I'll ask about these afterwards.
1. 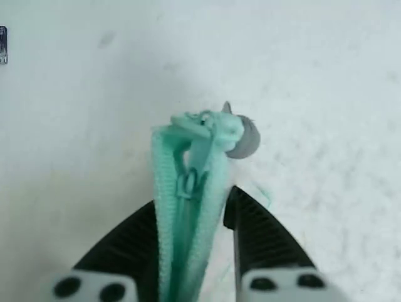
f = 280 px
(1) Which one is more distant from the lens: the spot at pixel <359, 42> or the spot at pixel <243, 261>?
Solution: The spot at pixel <359, 42>
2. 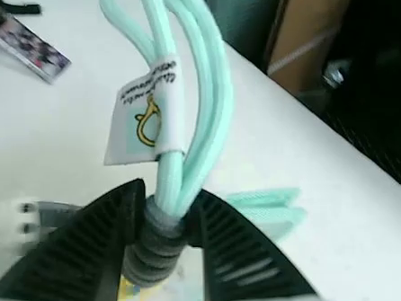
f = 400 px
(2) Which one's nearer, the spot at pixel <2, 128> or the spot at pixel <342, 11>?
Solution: The spot at pixel <2, 128>
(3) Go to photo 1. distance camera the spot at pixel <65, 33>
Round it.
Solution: Around 0.36 metres
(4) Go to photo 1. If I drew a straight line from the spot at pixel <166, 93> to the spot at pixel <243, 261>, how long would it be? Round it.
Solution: Around 0.27 metres
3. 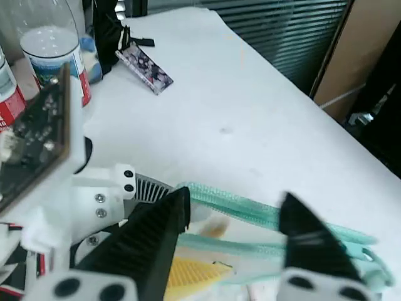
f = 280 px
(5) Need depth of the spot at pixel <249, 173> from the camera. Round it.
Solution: Around 0.44 metres
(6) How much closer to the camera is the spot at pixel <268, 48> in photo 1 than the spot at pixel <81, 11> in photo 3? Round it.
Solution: 0.07 metres
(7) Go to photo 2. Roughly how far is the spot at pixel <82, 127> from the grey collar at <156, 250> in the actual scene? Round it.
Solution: Around 0.40 metres
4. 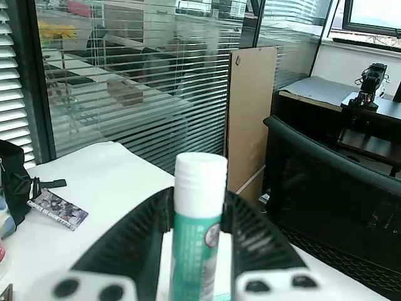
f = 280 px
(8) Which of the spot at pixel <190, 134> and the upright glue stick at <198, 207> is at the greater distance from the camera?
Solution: The spot at pixel <190, 134>
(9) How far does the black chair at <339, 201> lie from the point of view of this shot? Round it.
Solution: Around 0.61 metres
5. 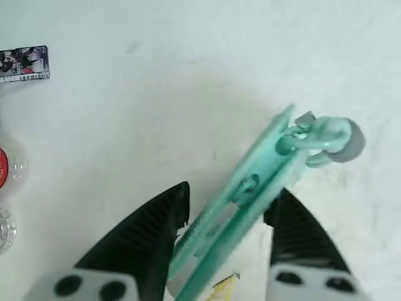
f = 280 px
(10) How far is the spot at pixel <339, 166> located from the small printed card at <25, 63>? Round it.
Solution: Around 0.44 metres
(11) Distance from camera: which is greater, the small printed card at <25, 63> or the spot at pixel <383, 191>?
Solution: The small printed card at <25, 63>
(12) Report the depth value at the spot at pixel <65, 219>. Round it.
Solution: Around 0.38 metres
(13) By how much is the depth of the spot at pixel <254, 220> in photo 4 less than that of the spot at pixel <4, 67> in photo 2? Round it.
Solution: 0.42 metres
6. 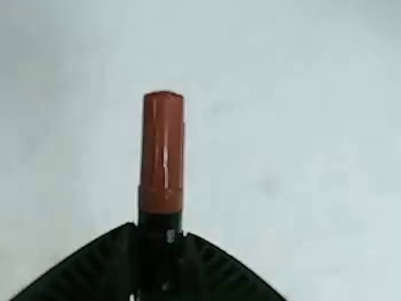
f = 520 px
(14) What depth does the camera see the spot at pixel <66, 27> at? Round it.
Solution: Around 0.27 metres
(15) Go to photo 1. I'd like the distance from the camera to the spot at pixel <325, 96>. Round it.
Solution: Around 0.30 metres
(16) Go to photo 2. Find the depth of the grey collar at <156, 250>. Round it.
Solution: Around 0.13 metres
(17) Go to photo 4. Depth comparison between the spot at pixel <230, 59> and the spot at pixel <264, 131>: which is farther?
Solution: The spot at pixel <264, 131>
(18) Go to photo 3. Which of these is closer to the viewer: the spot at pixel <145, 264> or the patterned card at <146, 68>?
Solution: The spot at pixel <145, 264>
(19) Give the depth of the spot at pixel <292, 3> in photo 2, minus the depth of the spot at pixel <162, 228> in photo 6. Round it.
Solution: 1.13 metres
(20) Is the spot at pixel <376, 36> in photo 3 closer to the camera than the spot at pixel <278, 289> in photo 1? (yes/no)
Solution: No
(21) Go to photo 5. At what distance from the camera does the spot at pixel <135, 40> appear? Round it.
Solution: Around 0.39 metres
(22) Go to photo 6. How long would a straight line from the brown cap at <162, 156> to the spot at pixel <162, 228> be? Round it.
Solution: Around 0.02 metres
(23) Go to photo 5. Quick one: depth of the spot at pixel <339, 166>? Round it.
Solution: Around 0.30 metres
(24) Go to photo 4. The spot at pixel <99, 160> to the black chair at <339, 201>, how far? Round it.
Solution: Around 0.61 metres
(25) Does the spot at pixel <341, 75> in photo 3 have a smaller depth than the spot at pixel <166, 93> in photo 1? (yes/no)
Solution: No
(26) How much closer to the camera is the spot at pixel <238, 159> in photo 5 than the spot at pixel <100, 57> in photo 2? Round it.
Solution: 0.25 metres
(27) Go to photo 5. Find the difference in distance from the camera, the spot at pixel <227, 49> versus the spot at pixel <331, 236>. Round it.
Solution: Around 0.06 metres
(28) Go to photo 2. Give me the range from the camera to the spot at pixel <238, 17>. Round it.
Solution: Around 1.27 metres
